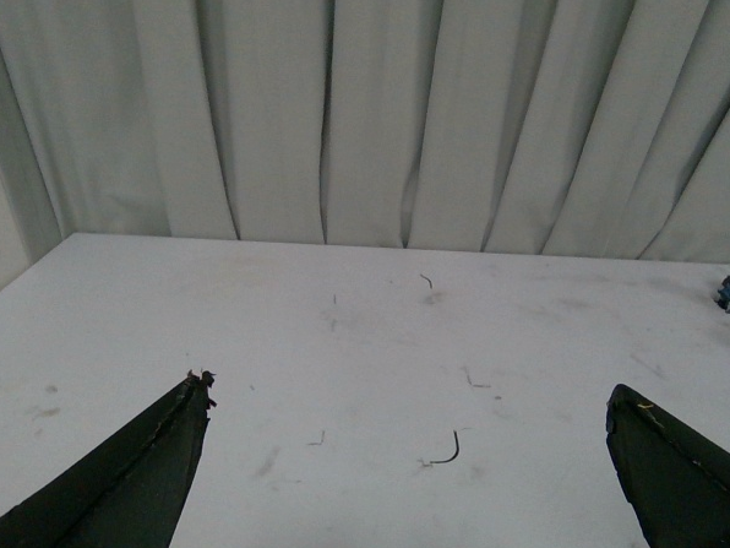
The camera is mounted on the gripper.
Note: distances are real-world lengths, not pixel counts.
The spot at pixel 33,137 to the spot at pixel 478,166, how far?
0.563 meters.
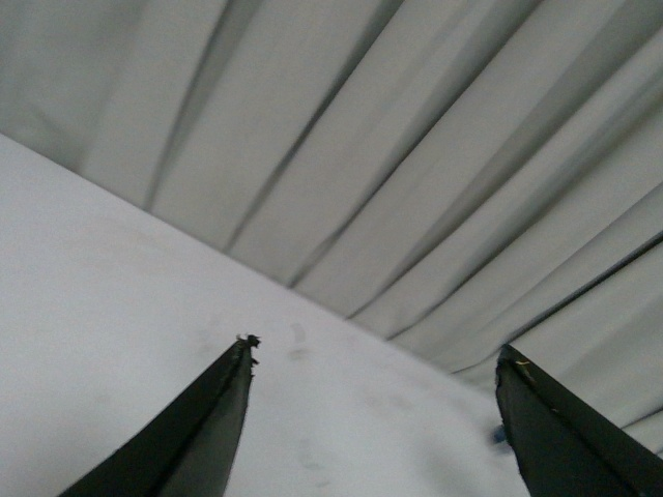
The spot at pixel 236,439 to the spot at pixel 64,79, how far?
0.564 meters.
